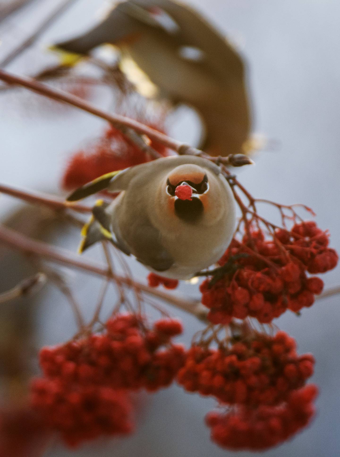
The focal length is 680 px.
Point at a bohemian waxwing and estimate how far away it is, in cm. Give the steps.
Location: (165, 214)
Edges: (67, 199), (235, 219)
Apparent size = sqrt((235 - 67)^2 + (219 - 199)^2) = 169 px
Real size: about 9.5 cm
Distance from the camera = focal length * real size / apparent size = 680 * 9.5 / 169 = 38.2 cm
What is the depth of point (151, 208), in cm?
38.5
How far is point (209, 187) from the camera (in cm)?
36.7
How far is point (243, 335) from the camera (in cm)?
49.1
